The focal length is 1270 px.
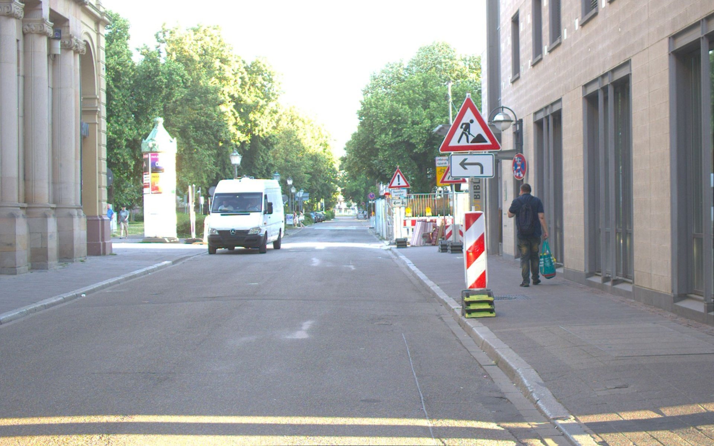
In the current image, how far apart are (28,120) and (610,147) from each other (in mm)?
13010

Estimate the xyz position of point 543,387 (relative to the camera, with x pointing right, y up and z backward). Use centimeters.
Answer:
(158, -140, -1064)

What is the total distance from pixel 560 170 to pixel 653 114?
26.5 ft

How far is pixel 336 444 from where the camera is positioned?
27.7 feet

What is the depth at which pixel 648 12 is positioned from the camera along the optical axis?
1755cm

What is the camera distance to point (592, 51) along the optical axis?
2185 cm

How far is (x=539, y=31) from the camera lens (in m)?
28.5

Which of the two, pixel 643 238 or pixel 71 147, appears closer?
pixel 643 238

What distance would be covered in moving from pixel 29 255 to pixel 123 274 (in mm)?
2064

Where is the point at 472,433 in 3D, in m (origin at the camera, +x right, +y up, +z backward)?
(0.82, -1.49, -8.87)

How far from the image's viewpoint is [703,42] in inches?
590

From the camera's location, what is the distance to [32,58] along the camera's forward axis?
1185 inches

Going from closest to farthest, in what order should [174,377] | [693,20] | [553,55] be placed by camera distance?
[174,377]
[693,20]
[553,55]

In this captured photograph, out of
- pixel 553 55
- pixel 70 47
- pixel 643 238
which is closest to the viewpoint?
pixel 643 238

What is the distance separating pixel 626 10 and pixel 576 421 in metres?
11.3

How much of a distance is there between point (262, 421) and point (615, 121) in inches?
490

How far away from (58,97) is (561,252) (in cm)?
1397

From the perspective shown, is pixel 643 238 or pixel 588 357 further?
pixel 643 238

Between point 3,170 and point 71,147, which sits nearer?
point 3,170

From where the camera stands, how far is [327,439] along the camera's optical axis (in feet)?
28.0

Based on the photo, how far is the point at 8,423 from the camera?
30.0 feet

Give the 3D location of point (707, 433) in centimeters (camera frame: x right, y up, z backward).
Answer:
(233, -141, -840)

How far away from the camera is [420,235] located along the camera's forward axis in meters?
50.3
